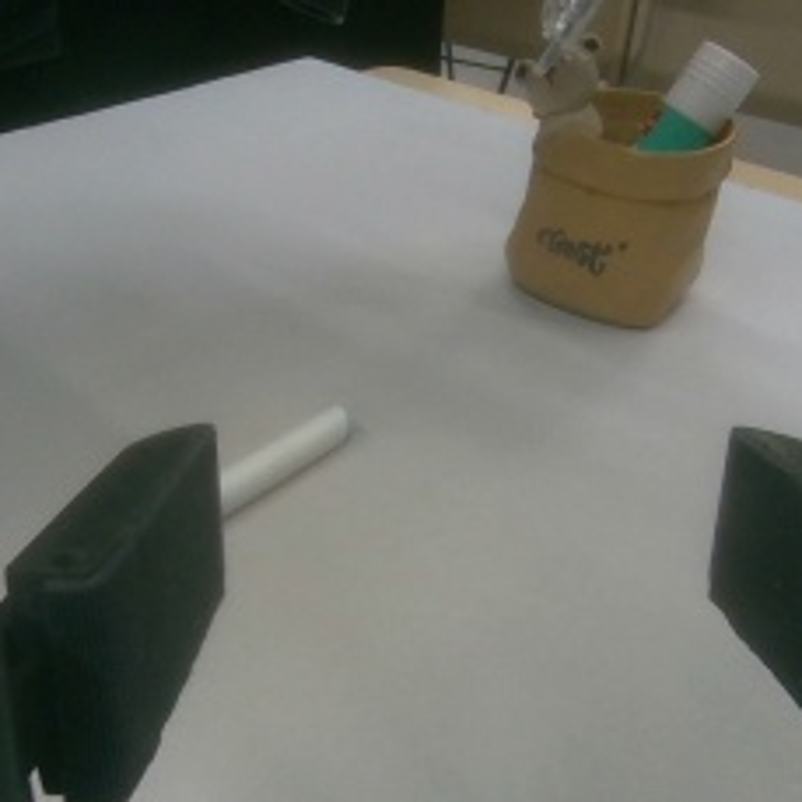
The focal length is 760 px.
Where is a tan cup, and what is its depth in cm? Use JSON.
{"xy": [618, 201], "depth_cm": 29.1}
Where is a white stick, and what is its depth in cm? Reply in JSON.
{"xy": [253, 478], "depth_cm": 24.0}
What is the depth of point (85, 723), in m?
0.067
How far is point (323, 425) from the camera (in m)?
0.256
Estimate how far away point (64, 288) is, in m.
0.346
